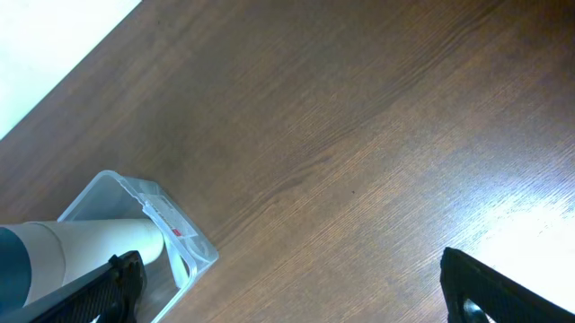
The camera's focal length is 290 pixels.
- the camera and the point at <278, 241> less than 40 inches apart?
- Yes
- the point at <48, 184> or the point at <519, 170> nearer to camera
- The point at <519, 170>
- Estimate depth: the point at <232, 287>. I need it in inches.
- 16.6 inches
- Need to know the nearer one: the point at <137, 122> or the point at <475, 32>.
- The point at <475, 32>
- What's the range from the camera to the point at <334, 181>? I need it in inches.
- 16.1 inches
